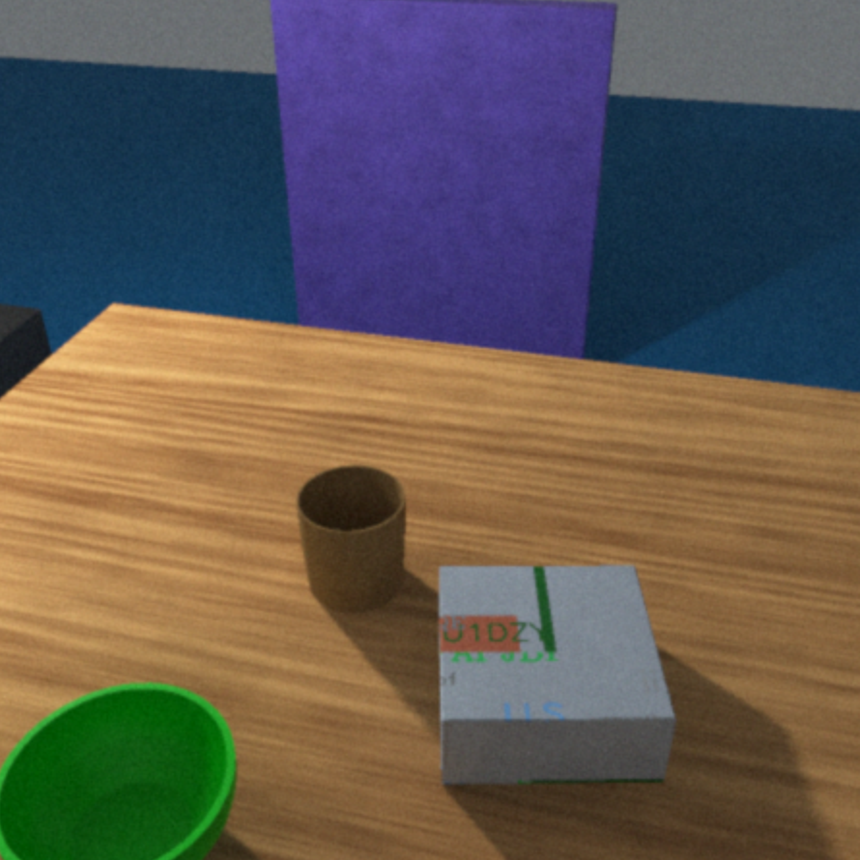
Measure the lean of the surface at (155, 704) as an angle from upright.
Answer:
7°
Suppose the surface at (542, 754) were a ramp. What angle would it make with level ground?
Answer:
90°
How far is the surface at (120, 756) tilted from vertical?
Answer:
42°
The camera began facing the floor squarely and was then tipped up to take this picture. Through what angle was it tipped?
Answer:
56°
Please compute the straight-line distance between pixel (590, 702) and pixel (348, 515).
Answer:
20.6 cm
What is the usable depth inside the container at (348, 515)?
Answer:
5.9 cm
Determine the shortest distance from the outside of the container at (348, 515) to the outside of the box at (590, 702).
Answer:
3.3 cm
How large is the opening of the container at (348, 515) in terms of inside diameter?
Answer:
6.0 cm
